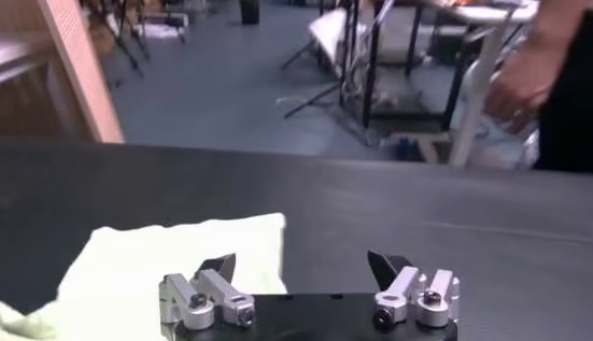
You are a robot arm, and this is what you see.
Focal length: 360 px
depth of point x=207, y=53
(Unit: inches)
143.9
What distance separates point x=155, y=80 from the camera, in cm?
298.2
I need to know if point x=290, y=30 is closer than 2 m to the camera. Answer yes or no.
No.
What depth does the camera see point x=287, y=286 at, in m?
0.266
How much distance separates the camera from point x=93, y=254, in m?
0.286
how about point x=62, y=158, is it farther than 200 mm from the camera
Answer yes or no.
Yes.
